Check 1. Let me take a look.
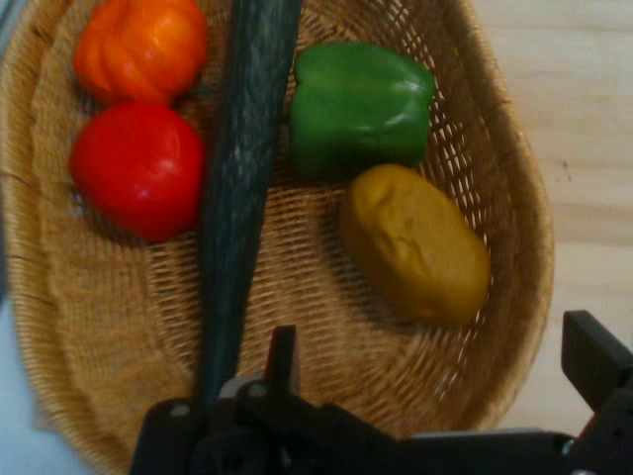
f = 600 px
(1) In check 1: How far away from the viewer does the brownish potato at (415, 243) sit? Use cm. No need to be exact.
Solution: 30 cm
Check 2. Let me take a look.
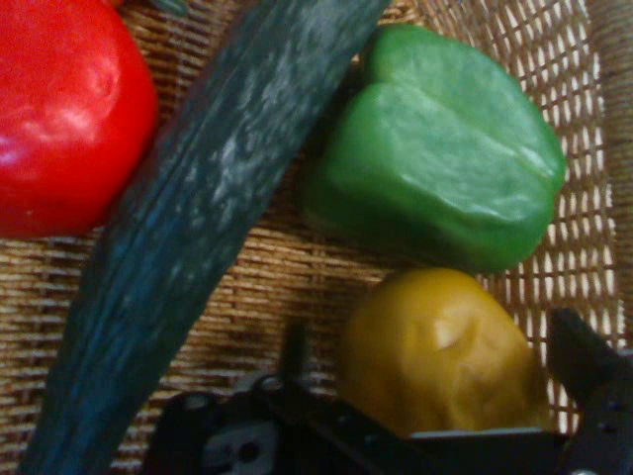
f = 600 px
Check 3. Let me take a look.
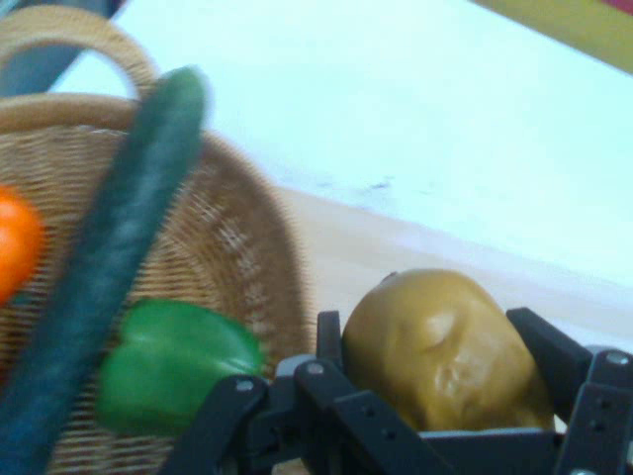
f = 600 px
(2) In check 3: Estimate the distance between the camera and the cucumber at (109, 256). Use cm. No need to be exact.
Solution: 29 cm
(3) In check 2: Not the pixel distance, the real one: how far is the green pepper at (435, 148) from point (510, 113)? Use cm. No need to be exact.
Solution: 3 cm
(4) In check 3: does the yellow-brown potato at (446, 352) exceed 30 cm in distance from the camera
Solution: No
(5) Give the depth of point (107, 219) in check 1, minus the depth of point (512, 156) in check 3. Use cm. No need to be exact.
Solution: -14 cm
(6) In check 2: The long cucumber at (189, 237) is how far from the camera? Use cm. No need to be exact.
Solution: 16 cm
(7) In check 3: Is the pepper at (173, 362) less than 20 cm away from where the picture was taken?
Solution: No
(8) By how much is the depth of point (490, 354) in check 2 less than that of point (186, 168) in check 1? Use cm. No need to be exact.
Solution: 16 cm
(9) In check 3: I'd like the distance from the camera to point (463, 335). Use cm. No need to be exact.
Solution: 15 cm
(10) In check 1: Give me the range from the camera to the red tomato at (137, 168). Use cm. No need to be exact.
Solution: 32 cm
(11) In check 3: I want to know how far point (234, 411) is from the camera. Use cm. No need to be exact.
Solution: 12 cm
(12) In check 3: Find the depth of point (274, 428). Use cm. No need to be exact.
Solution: 13 cm
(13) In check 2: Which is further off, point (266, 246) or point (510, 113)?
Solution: Point (266, 246)
